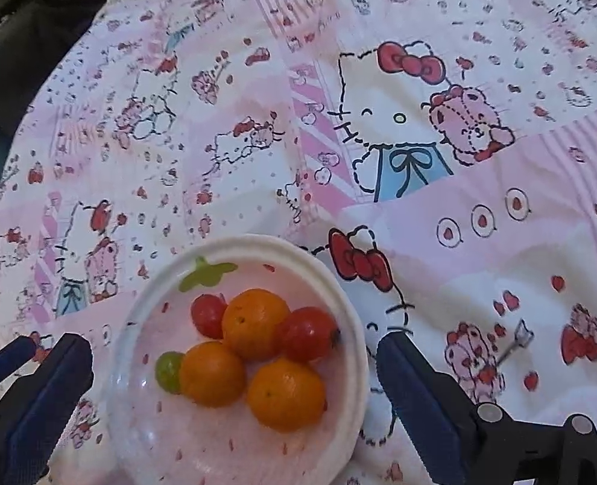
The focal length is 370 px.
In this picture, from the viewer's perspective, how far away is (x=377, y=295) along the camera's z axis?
0.701 ft

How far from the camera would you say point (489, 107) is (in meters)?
0.204

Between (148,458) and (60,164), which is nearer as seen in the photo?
(148,458)

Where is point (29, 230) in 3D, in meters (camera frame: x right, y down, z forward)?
(-0.324, -0.013, 0.365)

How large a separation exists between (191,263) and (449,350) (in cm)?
18.7

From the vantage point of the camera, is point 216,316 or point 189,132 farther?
point 189,132

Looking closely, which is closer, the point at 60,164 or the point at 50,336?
the point at 50,336

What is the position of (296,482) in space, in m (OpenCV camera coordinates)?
(0.005, 0.135, 0.180)

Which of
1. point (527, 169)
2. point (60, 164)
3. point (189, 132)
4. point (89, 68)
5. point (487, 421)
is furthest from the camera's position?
point (89, 68)

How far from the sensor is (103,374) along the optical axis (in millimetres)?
273

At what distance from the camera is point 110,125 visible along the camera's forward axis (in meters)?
0.398

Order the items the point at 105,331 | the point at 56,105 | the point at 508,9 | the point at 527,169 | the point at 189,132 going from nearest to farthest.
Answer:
the point at 527,169, the point at 508,9, the point at 105,331, the point at 189,132, the point at 56,105

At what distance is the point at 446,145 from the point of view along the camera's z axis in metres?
0.213

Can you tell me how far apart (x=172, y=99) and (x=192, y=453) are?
34.8cm

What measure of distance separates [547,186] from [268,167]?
7.67 inches

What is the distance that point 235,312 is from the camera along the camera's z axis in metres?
0.219

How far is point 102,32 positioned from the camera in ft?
1.691

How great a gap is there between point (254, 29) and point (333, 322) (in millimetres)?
315

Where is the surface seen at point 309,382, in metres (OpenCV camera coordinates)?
(0.008, 0.075, 0.190)

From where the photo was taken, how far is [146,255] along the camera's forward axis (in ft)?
0.971

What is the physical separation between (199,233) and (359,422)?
182 mm

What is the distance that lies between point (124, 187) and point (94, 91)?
229mm

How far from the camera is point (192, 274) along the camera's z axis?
0.881 feet
